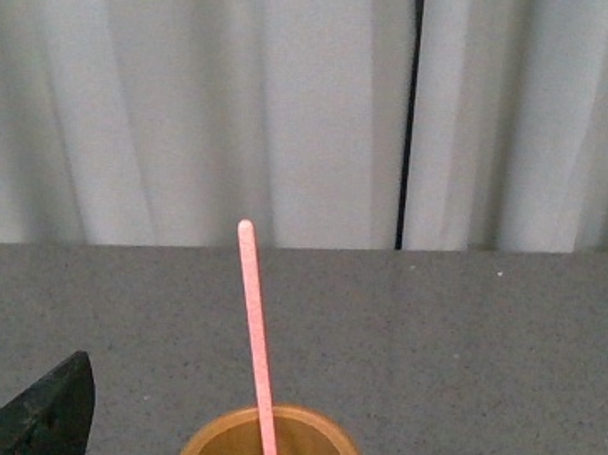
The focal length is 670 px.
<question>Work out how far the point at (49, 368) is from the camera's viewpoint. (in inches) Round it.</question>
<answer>21 inches</answer>
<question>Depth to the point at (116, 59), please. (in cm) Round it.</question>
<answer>57 centimetres</answer>
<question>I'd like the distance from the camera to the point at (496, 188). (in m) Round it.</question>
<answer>0.68 metres</answer>
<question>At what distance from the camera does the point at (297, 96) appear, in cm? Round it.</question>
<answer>60 centimetres</answer>
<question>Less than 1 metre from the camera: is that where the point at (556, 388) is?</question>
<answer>Yes</answer>
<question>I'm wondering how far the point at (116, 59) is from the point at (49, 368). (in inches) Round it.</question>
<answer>10 inches</answer>
